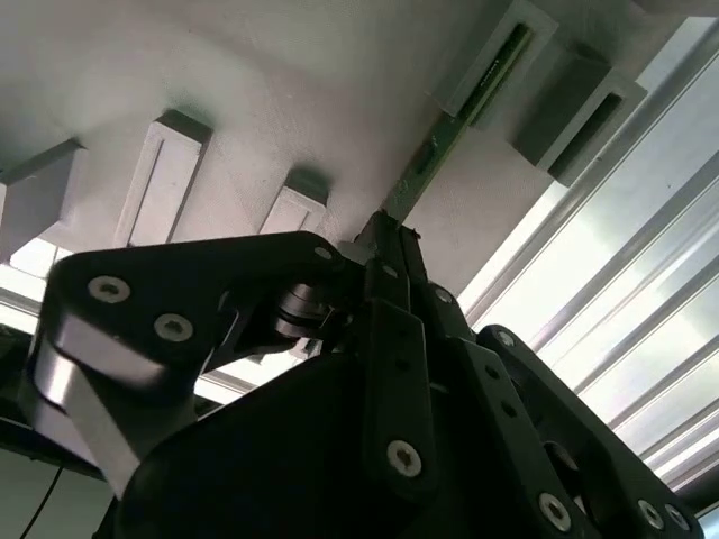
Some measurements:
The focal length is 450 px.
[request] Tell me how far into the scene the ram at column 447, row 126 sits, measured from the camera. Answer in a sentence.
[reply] I'd say 5.8in.
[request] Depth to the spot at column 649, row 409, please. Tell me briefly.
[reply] About 9.8in.
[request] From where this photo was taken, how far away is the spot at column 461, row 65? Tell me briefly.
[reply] 5.5in from the camera.
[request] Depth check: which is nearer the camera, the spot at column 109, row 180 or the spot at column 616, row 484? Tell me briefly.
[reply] the spot at column 616, row 484
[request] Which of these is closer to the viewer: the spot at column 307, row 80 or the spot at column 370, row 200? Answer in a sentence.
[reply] It's the spot at column 307, row 80.
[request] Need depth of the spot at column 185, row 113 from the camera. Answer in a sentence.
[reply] I'd say 6.1in.
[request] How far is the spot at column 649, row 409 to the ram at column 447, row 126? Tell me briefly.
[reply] Looks like 8.3in.
